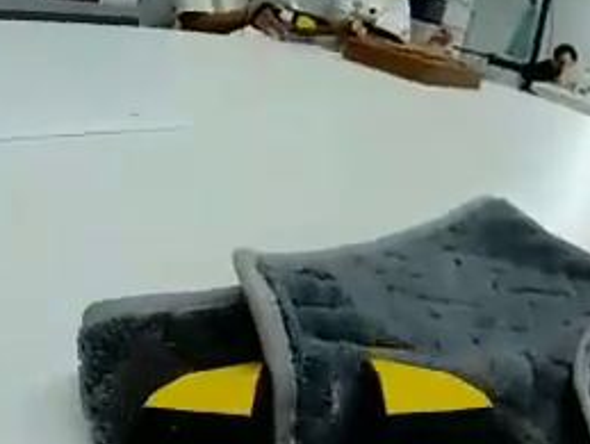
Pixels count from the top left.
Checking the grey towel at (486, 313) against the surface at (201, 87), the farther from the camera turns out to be the surface at (201, 87).
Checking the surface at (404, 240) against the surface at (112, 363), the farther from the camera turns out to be the surface at (404, 240).
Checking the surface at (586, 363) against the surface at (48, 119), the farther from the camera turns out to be the surface at (48, 119).
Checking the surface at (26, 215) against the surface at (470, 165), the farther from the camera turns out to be the surface at (470, 165).
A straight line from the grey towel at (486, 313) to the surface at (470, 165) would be 32 cm long.
